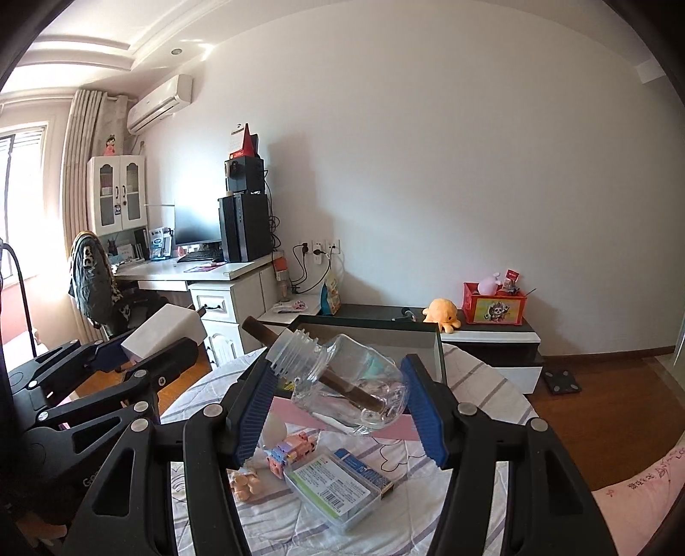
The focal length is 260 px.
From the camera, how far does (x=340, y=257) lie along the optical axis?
1.535 m

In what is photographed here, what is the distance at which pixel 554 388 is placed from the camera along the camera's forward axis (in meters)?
1.096

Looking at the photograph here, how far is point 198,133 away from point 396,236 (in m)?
1.661

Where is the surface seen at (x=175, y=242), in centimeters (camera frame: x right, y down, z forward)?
(-118.5, -37.3, 165.1)

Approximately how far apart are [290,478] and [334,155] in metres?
1.511

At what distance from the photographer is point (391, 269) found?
4.836 feet

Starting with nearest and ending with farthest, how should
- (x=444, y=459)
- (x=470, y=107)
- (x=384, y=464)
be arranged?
1. (x=444, y=459)
2. (x=384, y=464)
3. (x=470, y=107)

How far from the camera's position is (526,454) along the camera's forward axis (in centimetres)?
4.9

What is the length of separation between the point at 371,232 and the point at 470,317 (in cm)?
70.4

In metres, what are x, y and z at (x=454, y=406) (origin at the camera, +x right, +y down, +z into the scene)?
(0.039, 0.038, 0.077)

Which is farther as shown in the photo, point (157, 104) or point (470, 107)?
point (157, 104)

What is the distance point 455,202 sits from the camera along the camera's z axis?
1.270m

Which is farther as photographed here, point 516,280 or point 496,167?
point 516,280

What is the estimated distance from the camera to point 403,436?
11.10 inches

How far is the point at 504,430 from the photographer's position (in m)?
0.062

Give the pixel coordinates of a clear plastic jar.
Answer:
(342, 385)

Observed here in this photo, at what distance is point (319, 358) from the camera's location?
0.359ft

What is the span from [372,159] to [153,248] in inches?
76.02
